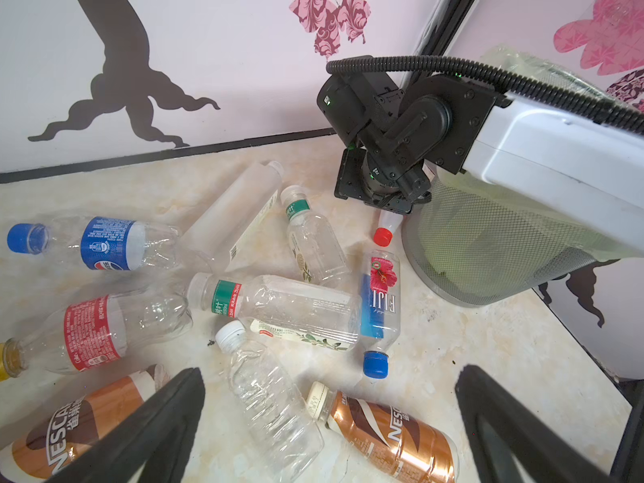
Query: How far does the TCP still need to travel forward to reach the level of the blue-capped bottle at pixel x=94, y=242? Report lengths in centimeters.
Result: 19.4 cm
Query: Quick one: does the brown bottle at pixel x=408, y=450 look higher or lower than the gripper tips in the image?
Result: lower
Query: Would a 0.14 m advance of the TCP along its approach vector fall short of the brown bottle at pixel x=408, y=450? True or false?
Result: false
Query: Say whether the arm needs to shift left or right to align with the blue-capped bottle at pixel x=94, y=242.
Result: left
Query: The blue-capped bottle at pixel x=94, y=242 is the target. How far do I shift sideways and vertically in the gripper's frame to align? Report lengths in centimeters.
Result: left 24.7 cm and down 5.3 cm
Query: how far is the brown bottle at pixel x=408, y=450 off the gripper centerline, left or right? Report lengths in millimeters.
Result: right 83 mm
